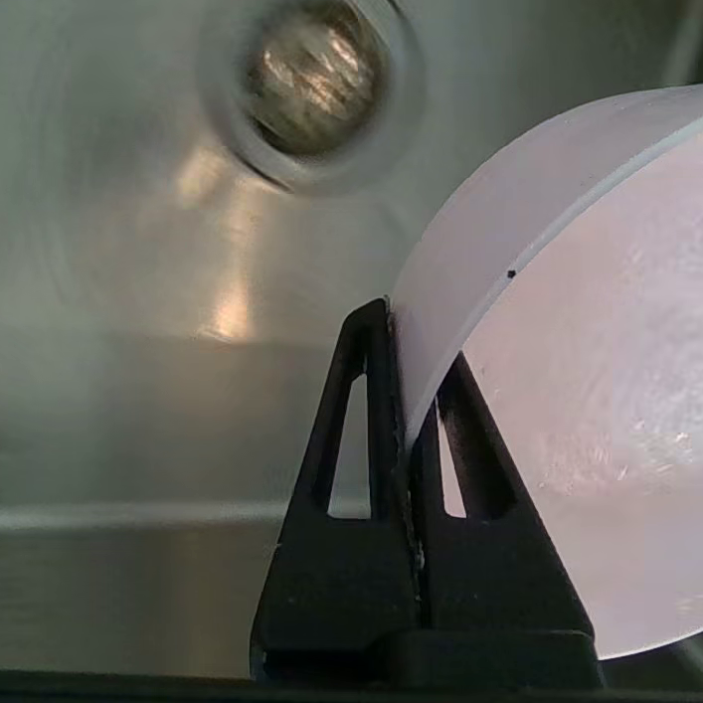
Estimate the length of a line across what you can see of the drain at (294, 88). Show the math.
Physical size ≈ 12.3 cm
Edge pixels: (203, 88), (421, 88)
Size in the image = 421 − 203 = 218 px
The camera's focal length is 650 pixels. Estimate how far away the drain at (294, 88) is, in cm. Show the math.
Distance from the camera = focal length × physical size / size in the image = 650 × 12.3 / 218 = 36.7 cm
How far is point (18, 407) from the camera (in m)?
0.355
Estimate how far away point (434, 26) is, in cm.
35.5
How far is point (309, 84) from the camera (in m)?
0.344
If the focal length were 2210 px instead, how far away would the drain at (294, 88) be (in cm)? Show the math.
Distance from the camera = focal length × physical size / size in the image = 2210 × 12.3 / 218 = 124.7 cm
